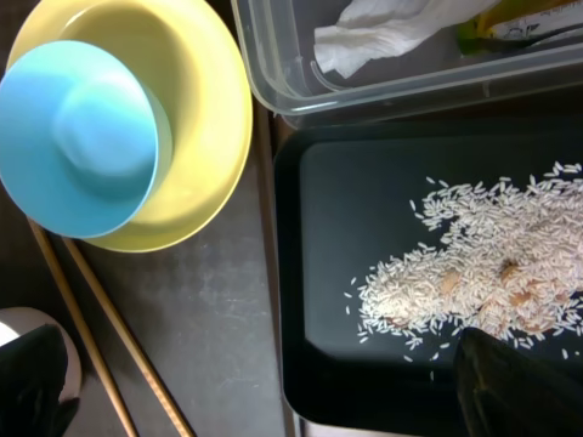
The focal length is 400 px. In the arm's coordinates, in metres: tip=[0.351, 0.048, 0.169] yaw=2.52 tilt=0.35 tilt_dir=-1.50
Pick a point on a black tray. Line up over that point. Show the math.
Black tray: pixel (351, 170)
Going straight down, the gripper lands at: (315, 227)
Gap right in the image ~ 0.022 m
Gap up in the image ~ 0.038 m
Image right, in the arm's axes = (cos(yaw), sin(yaw)) = (cos(2.52), sin(2.52)) = (-0.813, 0.582)
Image up, in the arm's axes = (-sin(yaw), cos(yaw)) = (-0.582, -0.813)
Move = gap right * image right + gap up * image up = 0.022 * (-0.813, 0.582) + 0.038 * (-0.582, -0.813) = (-0.040, -0.018) m
Goal = tip + move = (0.351, 0.048) + (-0.040, -0.018) = (0.311, 0.030) m
Distance to move = sqrt((-0.040)**2 + (-0.018)**2) = 0.044 m
Lined up before moving (within 0.02 m)? 0.044 >= 0.02, so no
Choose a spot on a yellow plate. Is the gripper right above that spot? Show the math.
Yellow plate: pixel (168, 37)
Going straight down, the gripper lands at: (315, 227)
Gap right in the image ~ -0.101 m
Gap up in the image ~ 0.126 m
Image right, in the arm's axes = (cos(yaw), sin(yaw)) = (cos(2.52), sin(2.52)) = (-0.813, 0.582)
Image up, in the arm's axes = (-sin(yaw), cos(yaw)) = (-0.582, -0.813)
Move = gap right * image right + gap up * image up = -0.101 * (-0.813, 0.582) + 0.126 * (-0.582, -0.813) = (0.009, -0.161) m
Goal = tip + move = (0.351, 0.048) + (0.009, -0.161) = (0.360, -0.113) m
Distance to move = sqrt(0.009**2 + (-0.161)**2) = 0.161 m
Lined up (within 0.02 m)? 0.161 >= 0.02, so no
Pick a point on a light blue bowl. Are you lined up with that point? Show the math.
Light blue bowl: pixel (79, 151)
Going straight down, the gripper lands at: (315, 227)
Gap right in the image ~ -0.176 m
Gap up in the image ~ 0.050 m
Image right, in the arm's axes = (cos(yaw), sin(yaw)) = (cos(2.52), sin(2.52)) = (-0.813, 0.582)
Image up, in the arm's axes = (-sin(yaw), cos(yaw)) = (-0.582, -0.813)
Move = gap right * image right + gap up * image up = -0.176 * (-0.813, 0.582) + 0.050 * (-0.582, -0.813) = (0.114, -0.143) m
Goal = tip + move = (0.351, 0.048) + (0.114, -0.143) = (0.465, -0.095) m
Distance to move = sqrt(0.114**2 + (-0.143)**2) = 0.183 m
Lined up (within 0.02 m)? 0.183 >= 0.02, so no
